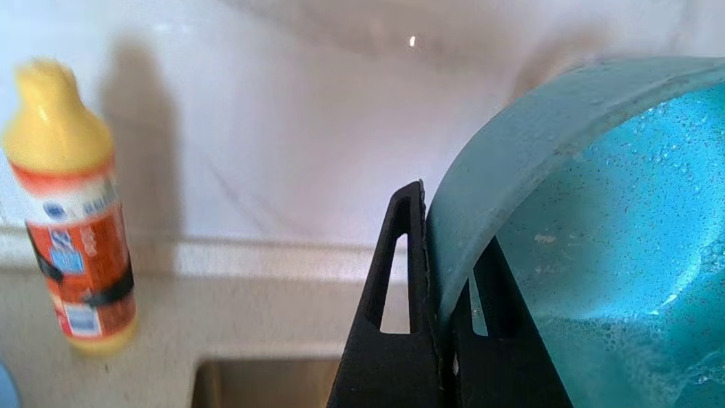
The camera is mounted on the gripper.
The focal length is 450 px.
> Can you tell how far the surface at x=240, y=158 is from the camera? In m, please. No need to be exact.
About 0.45 meters from the camera.
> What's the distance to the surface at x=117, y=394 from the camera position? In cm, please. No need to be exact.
The camera is 36 centimeters from the surface at x=117, y=394.
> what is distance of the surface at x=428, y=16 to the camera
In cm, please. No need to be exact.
Maybe 40 centimeters.
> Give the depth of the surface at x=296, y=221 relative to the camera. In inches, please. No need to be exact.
It's roughly 20 inches from the lens.
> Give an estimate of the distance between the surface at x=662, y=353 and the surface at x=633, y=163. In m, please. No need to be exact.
Looks like 0.08 meters.
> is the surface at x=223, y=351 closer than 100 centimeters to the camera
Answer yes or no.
Yes.
